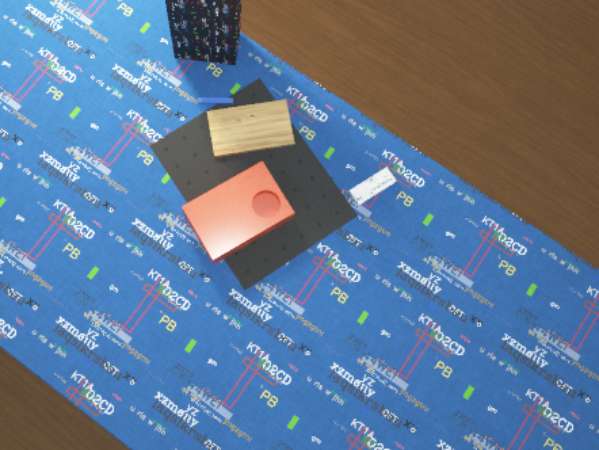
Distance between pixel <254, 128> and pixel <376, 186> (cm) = 23 cm
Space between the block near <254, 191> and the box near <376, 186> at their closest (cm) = 11 cm
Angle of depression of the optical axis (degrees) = 77°
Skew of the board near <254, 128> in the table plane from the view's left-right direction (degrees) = 11°
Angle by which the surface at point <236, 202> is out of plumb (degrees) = 90°
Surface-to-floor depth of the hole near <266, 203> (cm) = 2 cm
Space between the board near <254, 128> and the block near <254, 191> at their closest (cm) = 3 cm
